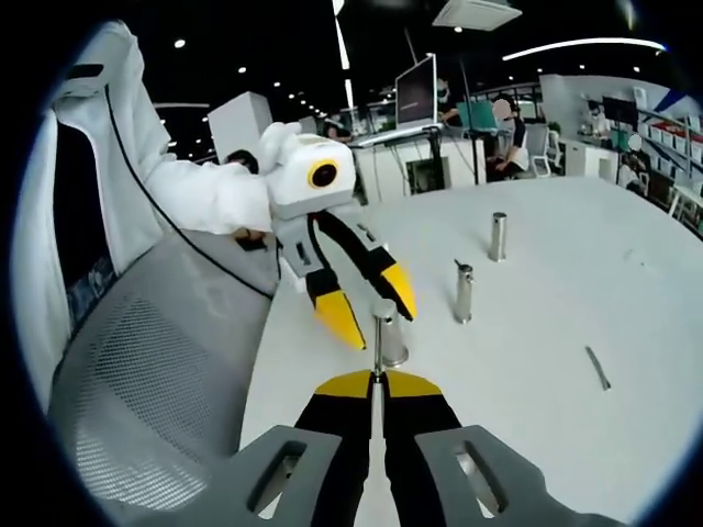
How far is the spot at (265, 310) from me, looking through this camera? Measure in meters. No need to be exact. 0.32 metres
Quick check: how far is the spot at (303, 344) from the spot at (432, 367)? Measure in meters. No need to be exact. 0.14 metres
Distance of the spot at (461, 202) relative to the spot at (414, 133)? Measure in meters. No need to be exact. 0.26 metres
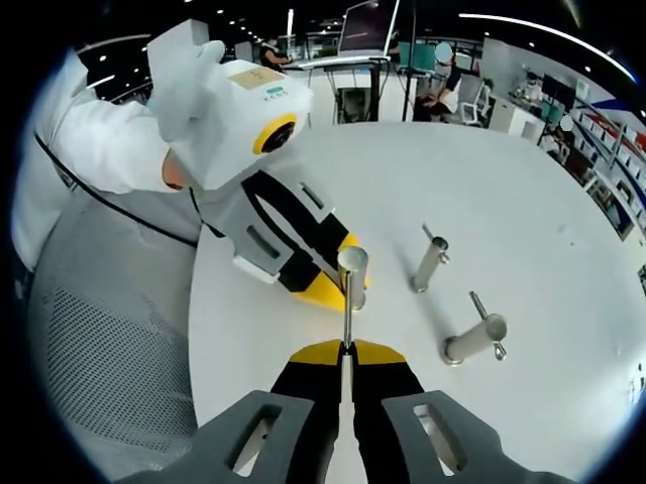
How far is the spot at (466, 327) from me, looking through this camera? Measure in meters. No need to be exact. 0.16 metres
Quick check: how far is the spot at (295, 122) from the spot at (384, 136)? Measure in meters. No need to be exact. 0.38 metres
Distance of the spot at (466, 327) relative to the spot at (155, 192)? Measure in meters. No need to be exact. 0.37 metres
